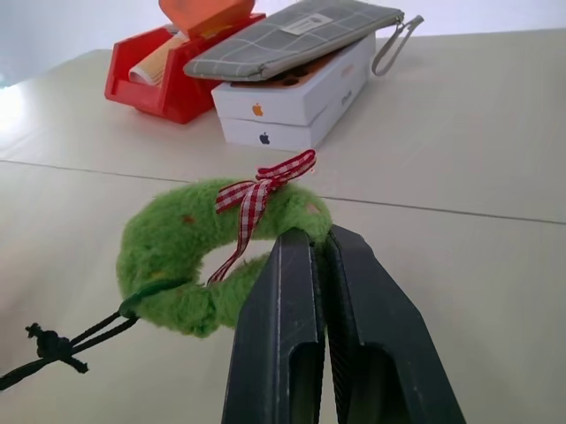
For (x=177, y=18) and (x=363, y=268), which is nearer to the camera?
(x=363, y=268)

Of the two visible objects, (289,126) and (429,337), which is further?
(289,126)

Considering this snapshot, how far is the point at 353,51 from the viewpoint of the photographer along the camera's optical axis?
35.7 centimetres

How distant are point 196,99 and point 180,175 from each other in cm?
12.5

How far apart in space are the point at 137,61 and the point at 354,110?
276 mm

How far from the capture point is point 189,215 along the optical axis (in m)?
0.108

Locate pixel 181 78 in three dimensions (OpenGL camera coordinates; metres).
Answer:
(-0.104, 0.139, -0.369)

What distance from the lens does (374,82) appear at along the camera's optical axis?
15.51 inches

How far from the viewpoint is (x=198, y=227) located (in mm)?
109

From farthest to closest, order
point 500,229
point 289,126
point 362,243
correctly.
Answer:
point 289,126 → point 500,229 → point 362,243

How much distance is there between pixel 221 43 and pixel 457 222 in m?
0.276

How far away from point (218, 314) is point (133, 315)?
0.027 meters

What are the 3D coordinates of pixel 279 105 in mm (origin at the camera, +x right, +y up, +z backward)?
(-1, 89, -299)

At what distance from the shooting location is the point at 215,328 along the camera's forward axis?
103 mm

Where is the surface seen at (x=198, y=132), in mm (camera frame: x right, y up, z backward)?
(-87, 83, -374)

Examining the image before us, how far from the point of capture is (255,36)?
0.351 metres

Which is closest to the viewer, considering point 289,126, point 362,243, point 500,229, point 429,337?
point 429,337

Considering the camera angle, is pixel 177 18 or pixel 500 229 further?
pixel 177 18

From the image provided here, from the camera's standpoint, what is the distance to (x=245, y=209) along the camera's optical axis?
3.94 inches

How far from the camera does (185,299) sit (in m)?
0.102

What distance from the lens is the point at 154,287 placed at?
103 millimetres

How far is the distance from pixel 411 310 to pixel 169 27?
49.7cm
